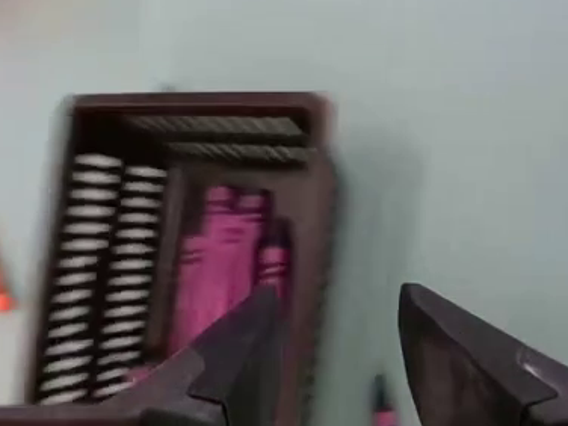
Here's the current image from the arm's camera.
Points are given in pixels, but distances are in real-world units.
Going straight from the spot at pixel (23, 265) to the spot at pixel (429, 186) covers 22.2 centimeters.
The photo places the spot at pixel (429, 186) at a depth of 18.7 centimeters.
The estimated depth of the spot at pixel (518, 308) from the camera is 16.8 centimeters.
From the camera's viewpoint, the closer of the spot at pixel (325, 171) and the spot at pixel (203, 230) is the spot at pixel (325, 171).
